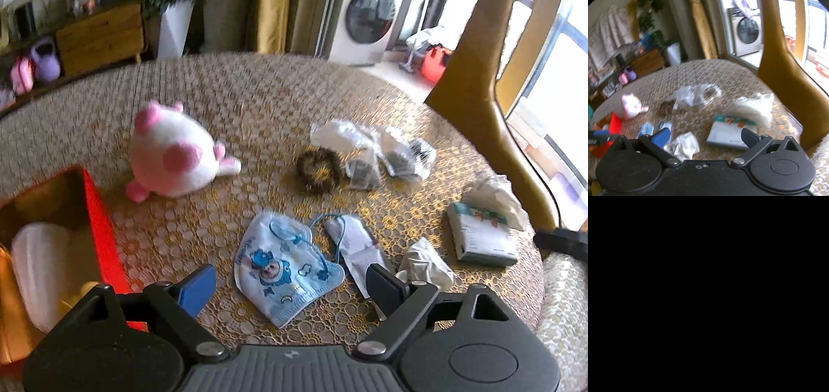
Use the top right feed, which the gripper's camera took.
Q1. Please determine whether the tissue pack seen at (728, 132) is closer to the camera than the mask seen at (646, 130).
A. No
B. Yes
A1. B.

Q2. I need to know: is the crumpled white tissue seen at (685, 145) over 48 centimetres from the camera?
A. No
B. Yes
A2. A.

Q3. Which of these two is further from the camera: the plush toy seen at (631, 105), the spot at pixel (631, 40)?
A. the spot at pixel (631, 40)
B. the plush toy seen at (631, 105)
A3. A.

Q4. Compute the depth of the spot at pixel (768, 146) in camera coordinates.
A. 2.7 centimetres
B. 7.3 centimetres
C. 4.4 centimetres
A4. B.

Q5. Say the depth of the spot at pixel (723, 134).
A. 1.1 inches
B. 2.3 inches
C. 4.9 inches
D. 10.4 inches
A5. D.

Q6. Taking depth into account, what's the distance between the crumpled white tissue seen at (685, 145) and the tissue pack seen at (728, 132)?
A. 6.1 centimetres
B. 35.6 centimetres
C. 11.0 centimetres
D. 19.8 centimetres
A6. C.

